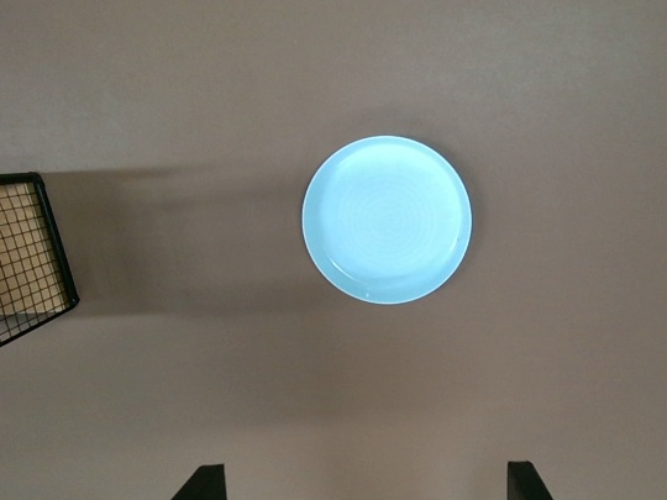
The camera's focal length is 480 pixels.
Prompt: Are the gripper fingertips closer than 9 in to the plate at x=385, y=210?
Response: No

